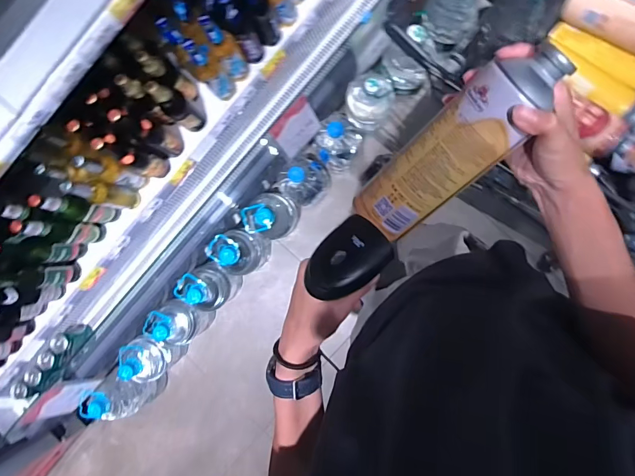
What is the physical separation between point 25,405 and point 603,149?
5.914 ft

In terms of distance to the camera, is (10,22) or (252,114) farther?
(252,114)

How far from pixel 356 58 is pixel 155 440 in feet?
5.543

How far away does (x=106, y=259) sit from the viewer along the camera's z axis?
4.018 feet

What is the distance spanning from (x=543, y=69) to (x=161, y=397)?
1729mm

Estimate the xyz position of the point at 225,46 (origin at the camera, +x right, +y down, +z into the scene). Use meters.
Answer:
(-0.246, -0.510, 1.036)

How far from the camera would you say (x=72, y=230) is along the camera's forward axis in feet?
3.588

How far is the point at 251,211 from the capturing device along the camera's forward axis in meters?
1.287

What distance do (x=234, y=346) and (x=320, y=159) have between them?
2.773 ft

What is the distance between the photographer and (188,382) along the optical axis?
163.3 centimetres

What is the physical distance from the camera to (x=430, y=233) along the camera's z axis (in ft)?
2.838

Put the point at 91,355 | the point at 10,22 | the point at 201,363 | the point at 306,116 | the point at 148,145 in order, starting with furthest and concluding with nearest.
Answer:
1. the point at 201,363
2. the point at 91,355
3. the point at 306,116
4. the point at 148,145
5. the point at 10,22

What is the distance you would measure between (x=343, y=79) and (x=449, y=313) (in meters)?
1.021

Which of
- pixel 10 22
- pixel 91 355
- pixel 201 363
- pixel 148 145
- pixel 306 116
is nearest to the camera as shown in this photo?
pixel 10 22

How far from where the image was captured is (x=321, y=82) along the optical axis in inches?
47.46

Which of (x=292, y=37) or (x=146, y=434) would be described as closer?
(x=292, y=37)

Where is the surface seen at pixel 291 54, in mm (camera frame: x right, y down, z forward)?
(-80, -566, 1198)

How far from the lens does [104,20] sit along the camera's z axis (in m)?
0.768

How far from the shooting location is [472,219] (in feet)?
4.983

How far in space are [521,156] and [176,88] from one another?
0.938 meters

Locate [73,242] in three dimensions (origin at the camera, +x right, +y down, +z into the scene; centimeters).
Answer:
(-71.3, 1.3, 113.2)

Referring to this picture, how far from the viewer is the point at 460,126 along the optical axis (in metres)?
0.372

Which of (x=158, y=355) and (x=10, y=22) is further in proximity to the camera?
(x=158, y=355)
